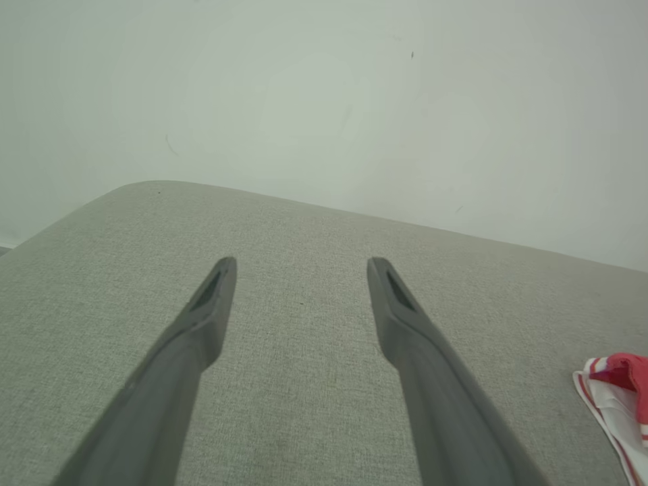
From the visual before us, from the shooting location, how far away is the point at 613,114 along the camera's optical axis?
0.587 m

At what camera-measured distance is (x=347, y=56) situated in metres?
0.525

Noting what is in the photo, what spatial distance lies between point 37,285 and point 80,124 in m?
0.439

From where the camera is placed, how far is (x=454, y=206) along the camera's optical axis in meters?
0.663

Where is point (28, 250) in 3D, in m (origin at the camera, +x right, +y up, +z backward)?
(-0.294, -0.008, -0.299)

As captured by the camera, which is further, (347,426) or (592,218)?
(592,218)

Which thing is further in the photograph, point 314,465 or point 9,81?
point 9,81

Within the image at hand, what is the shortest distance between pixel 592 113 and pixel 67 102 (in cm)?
92.3

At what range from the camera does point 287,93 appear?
547mm

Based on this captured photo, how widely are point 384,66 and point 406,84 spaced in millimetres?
46

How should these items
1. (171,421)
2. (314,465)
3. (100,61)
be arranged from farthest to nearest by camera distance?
(100,61) → (314,465) → (171,421)

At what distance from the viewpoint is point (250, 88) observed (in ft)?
1.770

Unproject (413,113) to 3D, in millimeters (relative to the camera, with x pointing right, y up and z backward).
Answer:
(153, 223, -572)

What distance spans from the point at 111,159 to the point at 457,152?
2.108 ft

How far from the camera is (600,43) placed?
0.532 metres

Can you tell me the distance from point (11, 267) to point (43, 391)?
159mm

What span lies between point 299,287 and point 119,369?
153mm

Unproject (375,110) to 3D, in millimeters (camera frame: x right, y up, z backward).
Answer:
(88, 228, -567)

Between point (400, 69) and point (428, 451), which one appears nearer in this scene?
point (428, 451)

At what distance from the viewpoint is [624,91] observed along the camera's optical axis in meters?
0.569

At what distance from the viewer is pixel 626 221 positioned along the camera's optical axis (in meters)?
0.689

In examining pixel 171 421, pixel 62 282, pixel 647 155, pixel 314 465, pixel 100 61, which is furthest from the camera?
pixel 647 155

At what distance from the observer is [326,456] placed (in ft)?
0.641
